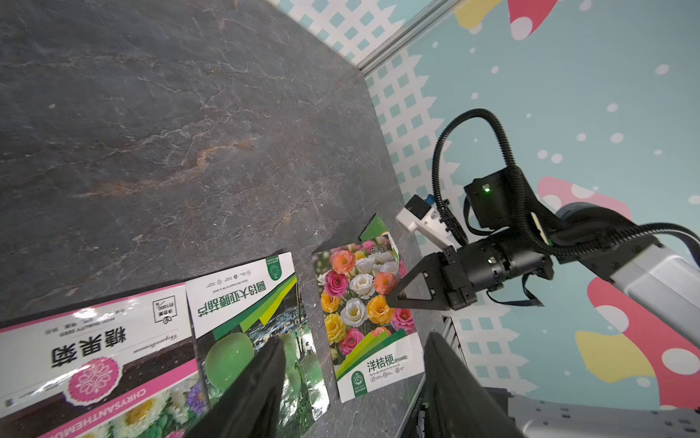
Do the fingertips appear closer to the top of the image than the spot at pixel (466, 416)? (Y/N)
Y
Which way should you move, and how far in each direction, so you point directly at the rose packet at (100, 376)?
0.163 m to the left and 0.071 m down
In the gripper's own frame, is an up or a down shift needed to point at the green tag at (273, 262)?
down
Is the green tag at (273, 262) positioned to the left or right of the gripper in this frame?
left
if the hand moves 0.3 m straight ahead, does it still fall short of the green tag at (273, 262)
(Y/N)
N
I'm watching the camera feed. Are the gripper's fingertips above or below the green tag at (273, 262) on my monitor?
below
